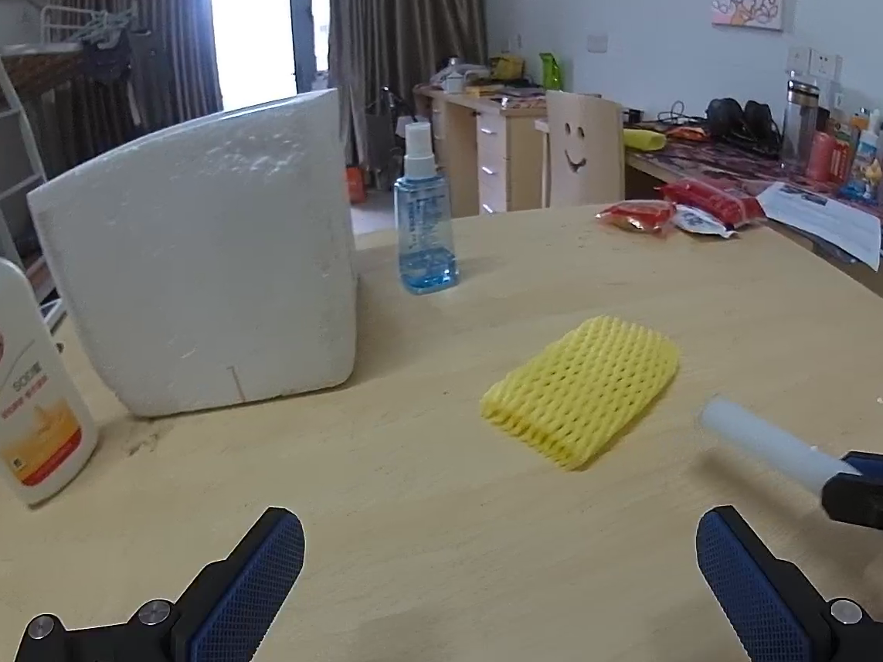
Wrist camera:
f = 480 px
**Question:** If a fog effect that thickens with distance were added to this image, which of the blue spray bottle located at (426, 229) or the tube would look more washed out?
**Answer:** the blue spray bottle

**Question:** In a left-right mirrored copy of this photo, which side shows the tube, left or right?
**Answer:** left

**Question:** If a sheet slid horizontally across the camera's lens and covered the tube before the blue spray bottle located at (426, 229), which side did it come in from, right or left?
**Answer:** right

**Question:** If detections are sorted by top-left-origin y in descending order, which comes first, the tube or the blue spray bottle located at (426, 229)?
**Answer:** the tube

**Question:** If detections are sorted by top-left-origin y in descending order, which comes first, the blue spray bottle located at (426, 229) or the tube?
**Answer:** the tube

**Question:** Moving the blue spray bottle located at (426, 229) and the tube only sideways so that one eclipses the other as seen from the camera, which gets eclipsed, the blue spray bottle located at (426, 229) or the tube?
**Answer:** the blue spray bottle

